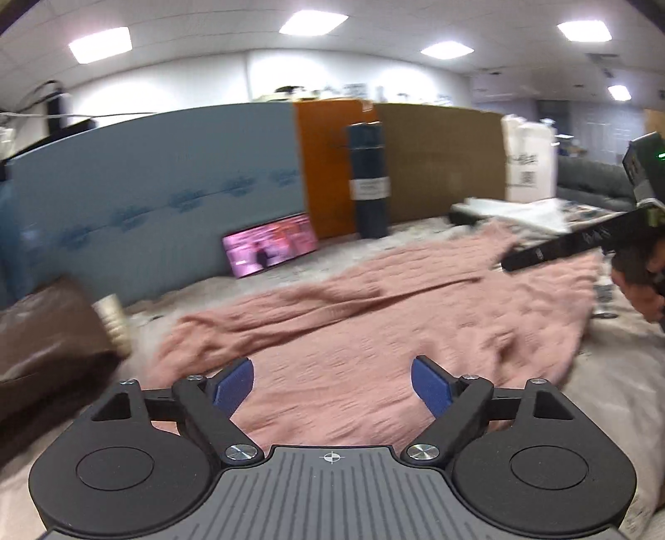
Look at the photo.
Measured from the camera, the blue headboard panel near (145, 186) is 35 centimeters away.
Measured point to point, the dark cylinder near (368, 178) and the orange panel near (328, 165) are 9 centimeters apart.
Weighing the lit pink tablet near (269, 245) against the orange panel near (328, 165) for camera distance, the nearer is the lit pink tablet.
Relative to the camera, the pink knit sweater near (374, 332) sits at a depth of 26 centimeters.
Of point (259, 38) and point (368, 514), the more distant from the viewpoint is point (259, 38).
Of point (375, 248) and point (402, 58), the one in front from the camera's view is point (375, 248).
